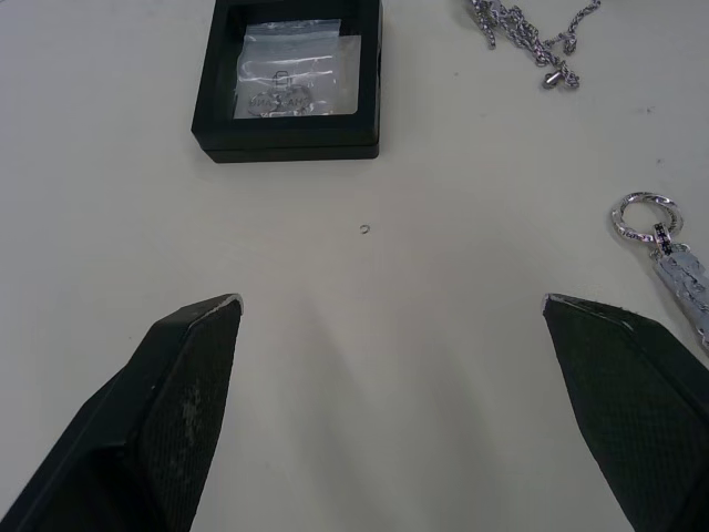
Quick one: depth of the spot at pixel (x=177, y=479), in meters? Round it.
Somewhere near 0.06 m.
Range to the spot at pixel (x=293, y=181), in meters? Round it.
0.17 m, roughly.
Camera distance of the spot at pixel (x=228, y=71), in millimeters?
About 173 mm from the camera.
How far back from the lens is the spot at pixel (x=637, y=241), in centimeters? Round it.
The camera is 15 cm from the spot at pixel (x=637, y=241).
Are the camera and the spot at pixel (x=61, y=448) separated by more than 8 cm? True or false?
false
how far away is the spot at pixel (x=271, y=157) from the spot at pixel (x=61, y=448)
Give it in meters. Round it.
Estimated: 0.13 m.
